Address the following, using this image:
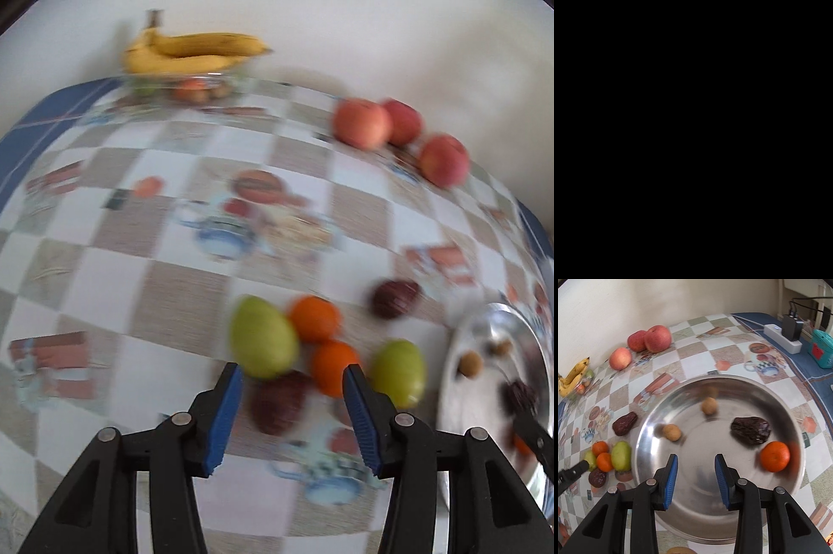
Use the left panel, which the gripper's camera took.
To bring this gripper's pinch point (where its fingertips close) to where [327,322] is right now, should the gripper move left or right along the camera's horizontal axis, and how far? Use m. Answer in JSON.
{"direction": "right", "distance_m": 0.025}

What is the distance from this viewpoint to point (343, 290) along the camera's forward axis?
0.670 feet

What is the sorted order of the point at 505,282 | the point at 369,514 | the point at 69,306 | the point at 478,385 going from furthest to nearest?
the point at 505,282
the point at 478,385
the point at 69,306
the point at 369,514

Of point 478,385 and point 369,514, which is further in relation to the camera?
point 478,385

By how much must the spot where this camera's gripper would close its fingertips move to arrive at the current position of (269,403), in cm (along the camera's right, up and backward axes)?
(-1.0, -2.3, -0.5)

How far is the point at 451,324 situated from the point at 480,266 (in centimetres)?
10.5

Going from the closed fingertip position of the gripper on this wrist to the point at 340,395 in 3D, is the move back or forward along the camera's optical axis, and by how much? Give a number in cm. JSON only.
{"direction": "forward", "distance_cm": 2.0}

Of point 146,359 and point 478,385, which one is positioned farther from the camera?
point 478,385

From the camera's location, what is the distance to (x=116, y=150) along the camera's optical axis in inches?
9.06

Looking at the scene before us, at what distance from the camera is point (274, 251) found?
0.685ft

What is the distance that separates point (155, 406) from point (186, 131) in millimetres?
278

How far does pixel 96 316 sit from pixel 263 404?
0.137 metres

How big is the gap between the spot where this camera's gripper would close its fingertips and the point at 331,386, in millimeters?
37

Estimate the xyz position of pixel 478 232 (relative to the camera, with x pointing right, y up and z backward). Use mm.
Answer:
(270, 67, -273)

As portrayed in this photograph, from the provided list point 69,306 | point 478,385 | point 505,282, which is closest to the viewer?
point 69,306

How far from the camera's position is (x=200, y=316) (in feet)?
0.578

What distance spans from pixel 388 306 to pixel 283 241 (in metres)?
0.098

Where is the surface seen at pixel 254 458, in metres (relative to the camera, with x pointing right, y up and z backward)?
(-0.016, -0.115, -0.138)

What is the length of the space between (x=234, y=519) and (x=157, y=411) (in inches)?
3.57

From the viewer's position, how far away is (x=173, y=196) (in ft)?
0.704

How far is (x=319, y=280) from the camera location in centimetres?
20.4

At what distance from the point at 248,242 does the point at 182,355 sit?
0.100 metres

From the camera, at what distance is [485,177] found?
1.181ft

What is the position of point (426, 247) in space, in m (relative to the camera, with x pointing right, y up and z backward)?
(0.153, 0.033, -0.239)

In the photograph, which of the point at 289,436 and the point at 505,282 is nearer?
the point at 289,436

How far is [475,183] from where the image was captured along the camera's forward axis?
34.7 centimetres

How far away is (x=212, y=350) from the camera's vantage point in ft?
0.547
